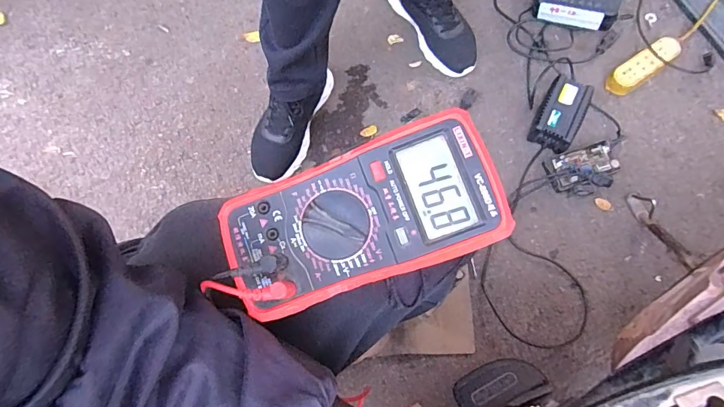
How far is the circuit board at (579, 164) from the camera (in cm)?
85.7
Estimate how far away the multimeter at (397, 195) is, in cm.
28.5
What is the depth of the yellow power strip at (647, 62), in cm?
92.0
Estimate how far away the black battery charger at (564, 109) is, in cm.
87.6
